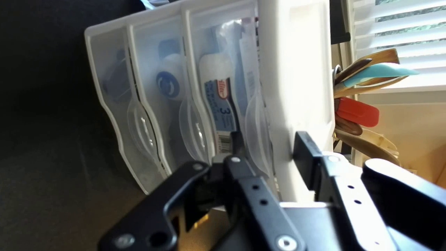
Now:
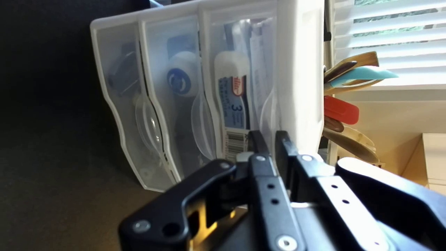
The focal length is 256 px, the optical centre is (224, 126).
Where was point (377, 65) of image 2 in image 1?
[397, 62]
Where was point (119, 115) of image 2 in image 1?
[116, 120]
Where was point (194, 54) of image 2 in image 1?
[181, 57]
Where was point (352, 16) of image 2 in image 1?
[372, 15]
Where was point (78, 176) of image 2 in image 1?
[73, 182]
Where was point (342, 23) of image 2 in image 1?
[363, 23]
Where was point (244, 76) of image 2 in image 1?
[228, 78]
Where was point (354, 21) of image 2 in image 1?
[376, 20]
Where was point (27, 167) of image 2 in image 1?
[19, 172]
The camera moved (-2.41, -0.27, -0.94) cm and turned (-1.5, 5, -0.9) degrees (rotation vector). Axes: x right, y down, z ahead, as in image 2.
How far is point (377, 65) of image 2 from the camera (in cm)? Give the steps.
In image 1: (397, 62)
Lens distortion: small
Corrected for the turn = (397, 62) rotated by (1.5, -5, 0.9) degrees = (368, 61)
Shift in x = 368 - 377 = -9 px, too small to triangulate
Estimated depth: about 50.3 cm
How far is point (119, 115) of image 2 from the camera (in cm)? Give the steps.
In image 1: (116, 120)
Lens distortion: small
Corrected for the turn = (116, 120) rotated by (1.5, -5, 0.9) degrees = (89, 111)
Shift in x = 89 - 119 = -30 px
Pixels from centre = 89 - 224 = -135 px
Depth = (focal length * move right - pixels from centre * move ahead) / shift = (256 * (-2.41) - (-135) * (-0.94)) / (-30) = (-616.96 - 126.9) / (-30) = -743.86 / (-30) = 24.8 cm
